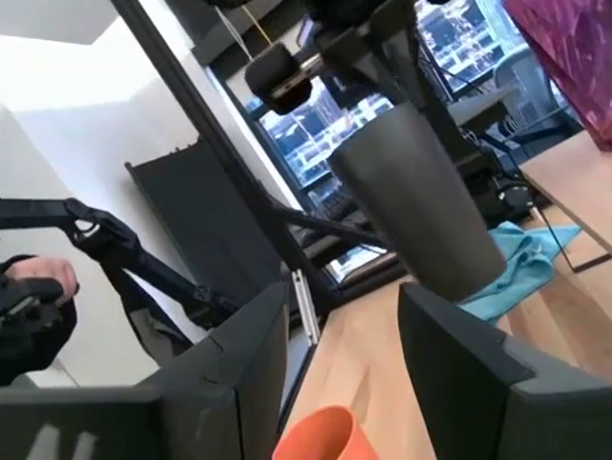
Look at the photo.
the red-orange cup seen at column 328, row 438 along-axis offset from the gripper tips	7 in
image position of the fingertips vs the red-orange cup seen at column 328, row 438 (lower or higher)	Higher
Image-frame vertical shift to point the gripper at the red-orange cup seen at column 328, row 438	Down
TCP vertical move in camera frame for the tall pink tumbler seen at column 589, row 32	Up
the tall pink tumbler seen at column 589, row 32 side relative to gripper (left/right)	Right
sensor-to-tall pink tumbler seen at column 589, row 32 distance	13 in
